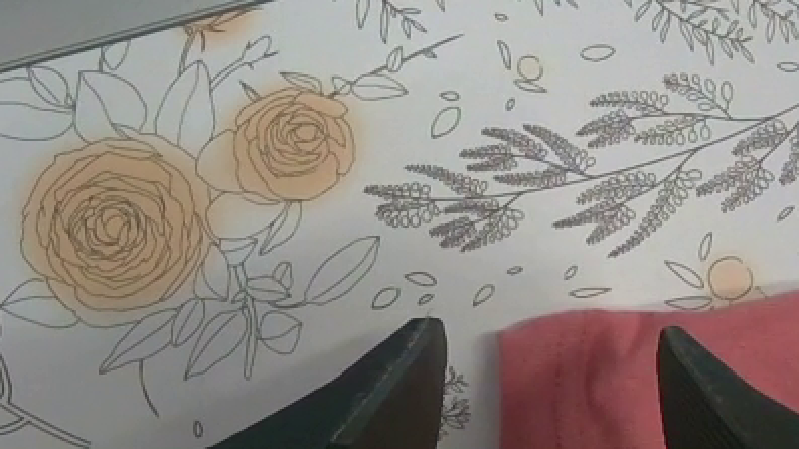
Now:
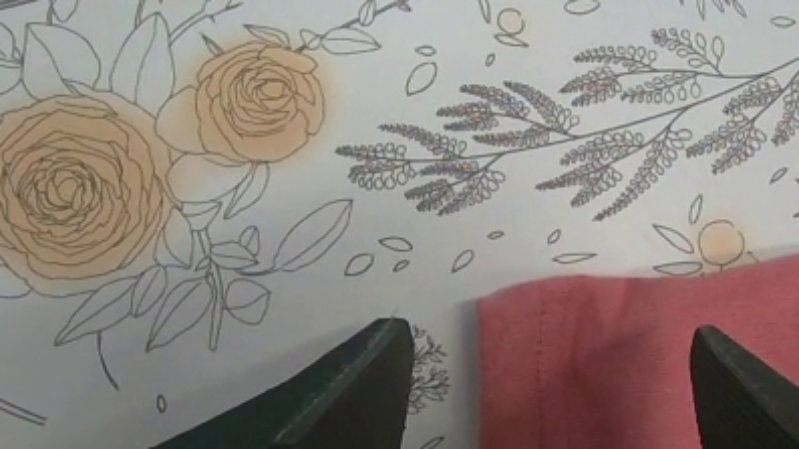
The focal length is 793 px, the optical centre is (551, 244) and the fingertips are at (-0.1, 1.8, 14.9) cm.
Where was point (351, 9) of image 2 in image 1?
[379, 56]
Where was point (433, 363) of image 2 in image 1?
[455, 392]
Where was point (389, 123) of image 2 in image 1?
[415, 164]
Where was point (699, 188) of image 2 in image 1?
[709, 226]
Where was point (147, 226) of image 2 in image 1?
[188, 261]
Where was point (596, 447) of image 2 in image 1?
out of view
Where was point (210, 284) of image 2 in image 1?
[245, 316]
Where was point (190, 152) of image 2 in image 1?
[228, 191]
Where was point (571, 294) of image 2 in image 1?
[587, 327]
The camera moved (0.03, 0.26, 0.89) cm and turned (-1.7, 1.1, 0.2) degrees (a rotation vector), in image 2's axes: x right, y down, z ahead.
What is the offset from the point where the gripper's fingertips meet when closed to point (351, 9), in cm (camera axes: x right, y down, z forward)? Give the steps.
Match in image 1: (379, 56)
Lens distortion: small
With the camera's turn undone = (379, 56) rotated by (1.7, -1.1, -0.2) degrees = (361, 31)
Disparity in y = 31 − 9 = 22 px
Pixels from centre = 31 − 244 = -213 px
Depth = (focal length × move down − pixels from centre × move ahead) ÷ disparity = (793 × 0.26 − (-213) × 0.89) ÷ 22 = (206.18 − (-189.57)) ÷ 22 = 395.75 ÷ 22 = 18.0 cm
Right of the camera = (x − centre x) × depth ÷ focal length = (351 − 551) × 18.0 ÷ 793 = -4.5 cm
Down from the camera = (y − centre y) × depth ÷ focal length = (9 − 244) × 18.0 ÷ 793 = -5.3 cm
Offset = (right, down, depth) − fingertips = (-4.5, -5.3, 18.0) − (-0.1, 1.8, 14.9) = (-4.4, -7.1, 3.1) cm
Between the fingers? no
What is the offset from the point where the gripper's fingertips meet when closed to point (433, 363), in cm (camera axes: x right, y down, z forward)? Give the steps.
Match in image 1: (455, 392)
Lens distortion: small
With the camera's turn undone = (455, 392) rotated by (1.7, -1.1, -0.2) degrees = (441, 368)
Disparity in x = 441 − 433 = 8 px, too small to triangulate
Estimated depth ≈ 16.6 cm
Right of the camera = (x − centre x) × depth ÷ focal length = (433 − 551) × 16.6 ÷ 793 = -2.5 cm
Down from the camera = (y − centre y) × depth ÷ focal length = (363 − 244) × 16.6 ÷ 793 = 2.5 cm
Offset = (right, down, depth) − fingertips = (-2.5, 2.5, 16.6) − (-0.1, 1.8, 14.9) = (-2.4, 0.7, 1.7) cm
Between the fingers? maybe
